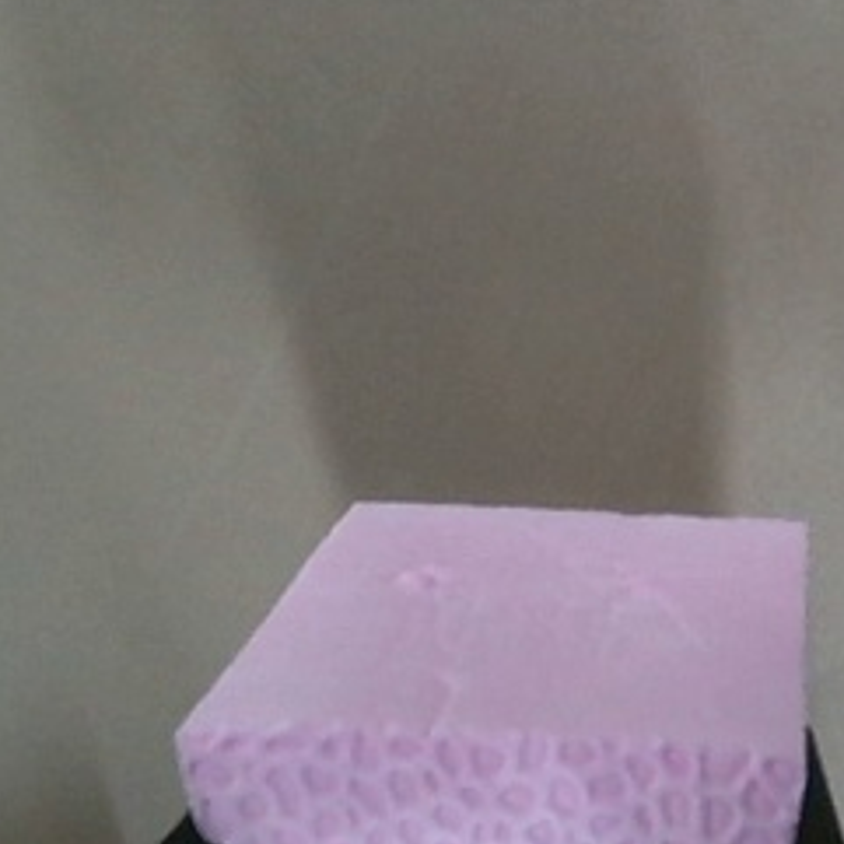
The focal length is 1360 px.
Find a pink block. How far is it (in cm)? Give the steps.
Position in the image: (499, 761)
Edges: (201, 829), (793, 829)
Apparent size = 793 - 201 = 592 px
Real size ≈ 5.6 cm
Depth = focal length * real size / apparent size = 1360 * 5.6 / 592 = 12.9 cm
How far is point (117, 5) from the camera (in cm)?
23.1
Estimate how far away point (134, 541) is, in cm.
25.2
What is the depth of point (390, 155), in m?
0.23
